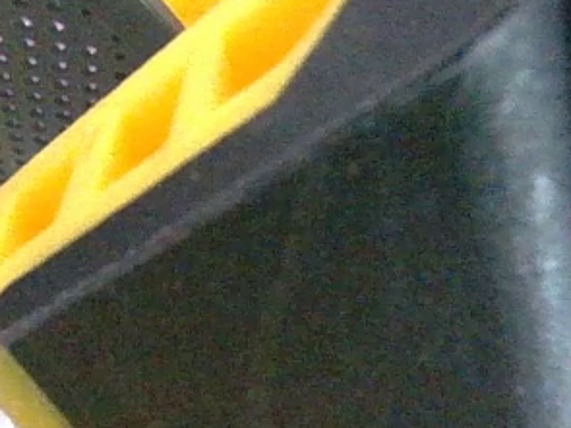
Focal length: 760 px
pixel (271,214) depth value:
3.7 cm.
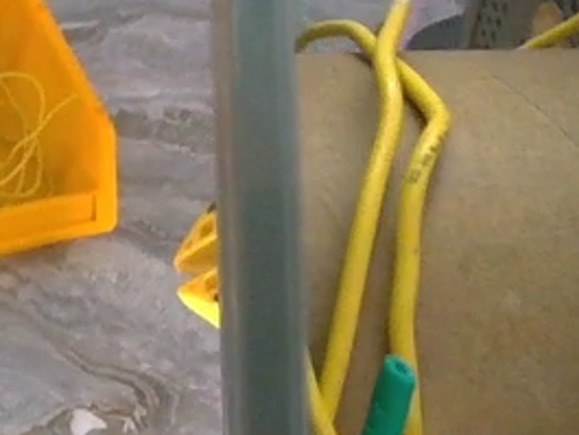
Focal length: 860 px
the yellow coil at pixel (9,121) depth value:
57.7 cm.
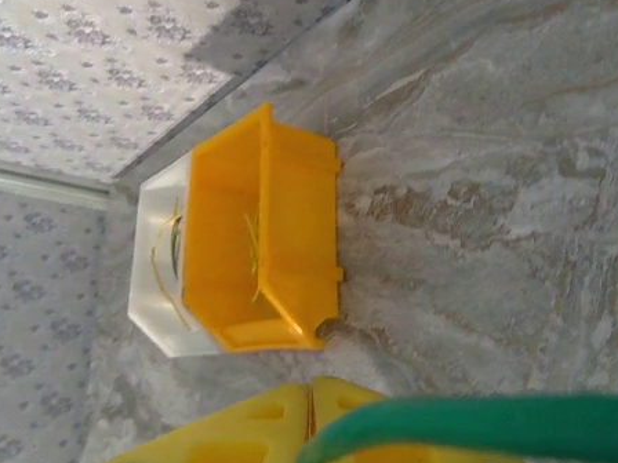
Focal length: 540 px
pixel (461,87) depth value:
35.9 cm.
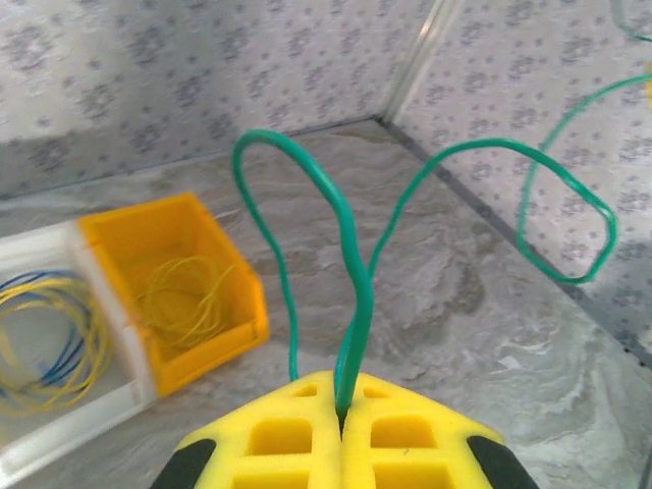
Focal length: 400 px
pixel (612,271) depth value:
70.7 cm.
